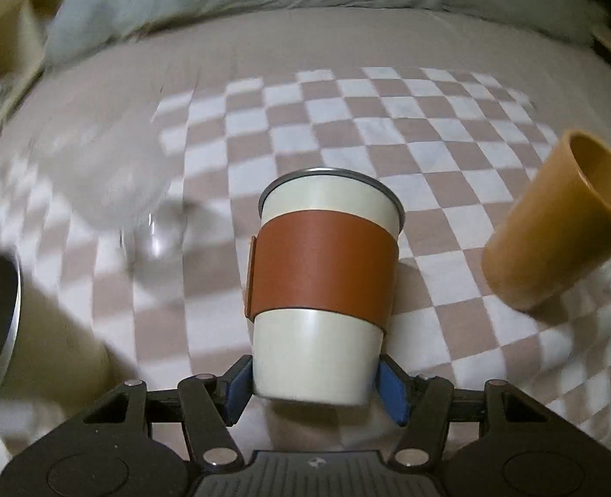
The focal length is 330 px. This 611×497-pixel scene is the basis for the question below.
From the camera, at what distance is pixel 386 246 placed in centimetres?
13.8

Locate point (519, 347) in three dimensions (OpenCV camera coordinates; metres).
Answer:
(0.151, 0.066, 0.186)

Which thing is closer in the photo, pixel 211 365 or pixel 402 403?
pixel 402 403

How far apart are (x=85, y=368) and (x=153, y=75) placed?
57.2cm

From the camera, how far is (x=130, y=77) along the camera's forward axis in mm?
519

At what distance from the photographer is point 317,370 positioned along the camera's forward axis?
0.113 m

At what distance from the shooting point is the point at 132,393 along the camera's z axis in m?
0.082

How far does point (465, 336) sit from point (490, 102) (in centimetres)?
30.0

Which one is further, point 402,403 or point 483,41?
point 483,41

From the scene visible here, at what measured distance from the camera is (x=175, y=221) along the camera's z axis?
0.240 metres

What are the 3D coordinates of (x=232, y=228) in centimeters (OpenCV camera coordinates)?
(-5.4, -1.5, 23.6)

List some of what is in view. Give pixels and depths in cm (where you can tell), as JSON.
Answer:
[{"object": "mustard cup", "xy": [565, 226], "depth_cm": 13.2}, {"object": "checkered cloth", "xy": [360, 113], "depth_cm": 30.2}, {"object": "clear glass", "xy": [113, 178]}, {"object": "brown sleeve", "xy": [323, 269], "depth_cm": 12.5}, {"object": "cream cup", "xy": [323, 291], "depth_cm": 12.2}]

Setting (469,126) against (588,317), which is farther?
(469,126)

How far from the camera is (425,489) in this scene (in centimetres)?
4.5

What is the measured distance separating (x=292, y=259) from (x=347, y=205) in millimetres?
32

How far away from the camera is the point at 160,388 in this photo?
0.178 metres

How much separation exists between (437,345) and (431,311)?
0.024 m

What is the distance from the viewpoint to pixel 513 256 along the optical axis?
0.178 m
